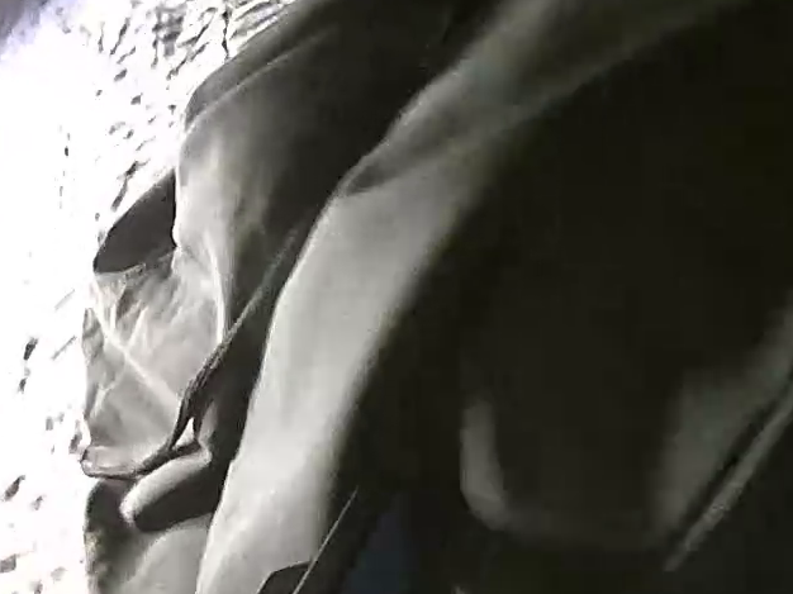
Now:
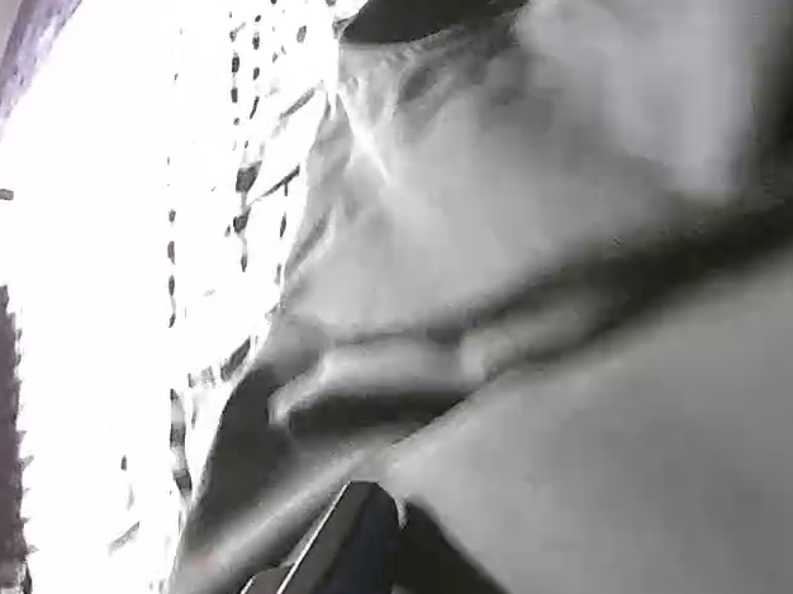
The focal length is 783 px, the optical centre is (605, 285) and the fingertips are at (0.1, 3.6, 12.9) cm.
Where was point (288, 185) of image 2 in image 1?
[57, 358]
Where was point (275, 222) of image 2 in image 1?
[49, 383]
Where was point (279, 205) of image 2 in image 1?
[51, 373]
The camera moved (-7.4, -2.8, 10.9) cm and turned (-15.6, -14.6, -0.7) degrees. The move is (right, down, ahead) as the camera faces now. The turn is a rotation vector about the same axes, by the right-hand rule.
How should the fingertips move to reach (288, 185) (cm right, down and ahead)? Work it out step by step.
Match in image 1: (57, 358)
Lens distortion: too large to triangulate
Depth ≈ 33.5 cm
Right of the camera ≈ -14.5 cm
Down from the camera ≈ -4.6 cm
From the fingertips = (right, down, depth) - fingertips = (-14.5, -4.6, 33.5) - (0.1, 3.6, 12.9) = (-14.6, -8.2, 20.6) cm
Between the fingers? no
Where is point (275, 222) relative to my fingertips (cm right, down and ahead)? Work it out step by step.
Match in image 1: (49, 383)
Lens distortion: too large to triangulate
Depth ≈ 33.3 cm
Right of the camera ≈ -15.0 cm
Down from the camera ≈ -2.9 cm
From the fingertips = (right, down, depth) - fingertips = (-15.0, -2.9, 33.3) - (0.1, 3.6, 12.9) = (-15.1, -6.5, 20.4) cm
Between the fingers? no
